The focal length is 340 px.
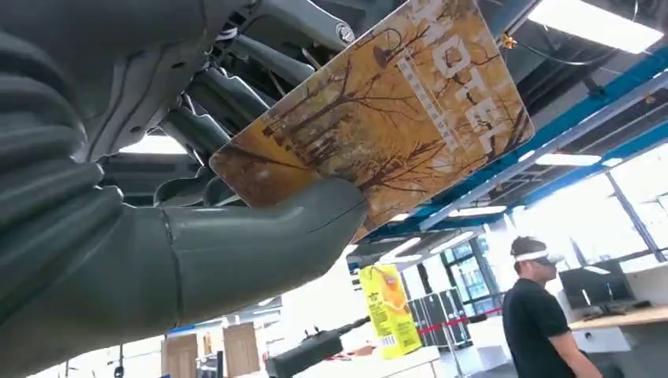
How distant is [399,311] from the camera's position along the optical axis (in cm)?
51.0

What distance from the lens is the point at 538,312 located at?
1452 mm

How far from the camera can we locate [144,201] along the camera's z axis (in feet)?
10.760
